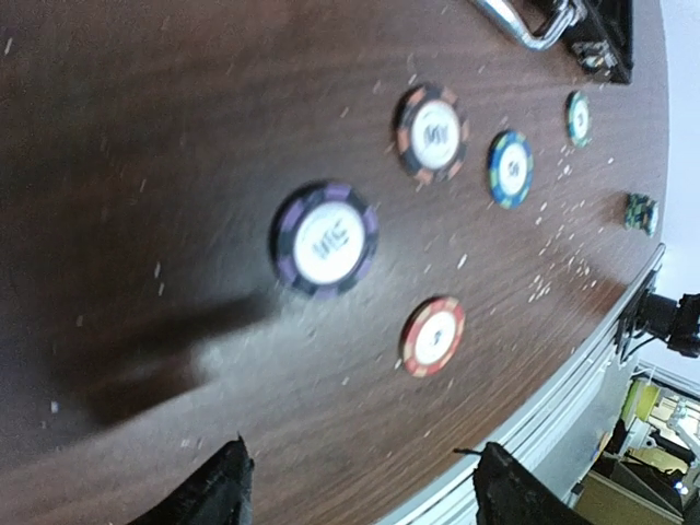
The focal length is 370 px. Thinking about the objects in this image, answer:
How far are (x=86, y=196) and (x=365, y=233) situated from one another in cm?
9.3

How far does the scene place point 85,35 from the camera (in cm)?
6.5

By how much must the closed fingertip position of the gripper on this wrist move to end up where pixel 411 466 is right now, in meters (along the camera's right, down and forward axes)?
(0.030, 0.064, 0.107)

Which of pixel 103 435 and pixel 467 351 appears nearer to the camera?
pixel 103 435

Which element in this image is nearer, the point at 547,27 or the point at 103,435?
the point at 103,435

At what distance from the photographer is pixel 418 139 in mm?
135

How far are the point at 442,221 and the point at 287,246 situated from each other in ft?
0.24

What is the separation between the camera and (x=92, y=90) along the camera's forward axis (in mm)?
72

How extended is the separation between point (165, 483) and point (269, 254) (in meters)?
0.10

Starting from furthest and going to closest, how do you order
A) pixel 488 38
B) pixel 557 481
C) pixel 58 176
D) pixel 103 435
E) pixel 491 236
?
1. pixel 557 481
2. pixel 491 236
3. pixel 488 38
4. pixel 103 435
5. pixel 58 176

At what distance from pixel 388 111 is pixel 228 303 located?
0.09 m

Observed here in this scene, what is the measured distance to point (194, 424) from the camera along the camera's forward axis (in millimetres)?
114

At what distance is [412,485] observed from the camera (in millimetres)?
210

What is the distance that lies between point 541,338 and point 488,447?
0.665 feet

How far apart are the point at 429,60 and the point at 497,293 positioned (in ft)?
0.43

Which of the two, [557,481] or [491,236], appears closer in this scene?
[491,236]

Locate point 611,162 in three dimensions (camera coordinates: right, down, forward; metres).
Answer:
(0.232, -0.102, 0.273)

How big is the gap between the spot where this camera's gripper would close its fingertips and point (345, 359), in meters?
0.06

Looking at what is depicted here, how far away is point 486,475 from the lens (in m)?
0.08

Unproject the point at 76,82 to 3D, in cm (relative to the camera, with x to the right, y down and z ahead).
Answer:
(-7.5, -5.0, 6.8)

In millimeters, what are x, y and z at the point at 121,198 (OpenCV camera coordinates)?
(-65, -21, 85)

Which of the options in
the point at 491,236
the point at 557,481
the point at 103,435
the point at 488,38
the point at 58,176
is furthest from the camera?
the point at 557,481

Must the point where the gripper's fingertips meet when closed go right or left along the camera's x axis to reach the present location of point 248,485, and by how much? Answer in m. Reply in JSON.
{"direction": "left", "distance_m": 0.034}

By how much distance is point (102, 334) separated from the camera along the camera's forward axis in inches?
3.53

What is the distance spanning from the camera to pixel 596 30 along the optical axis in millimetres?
154

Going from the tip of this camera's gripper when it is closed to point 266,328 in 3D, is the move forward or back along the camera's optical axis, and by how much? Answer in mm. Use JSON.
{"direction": "forward", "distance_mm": 29}

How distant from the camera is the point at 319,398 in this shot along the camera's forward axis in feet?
0.47
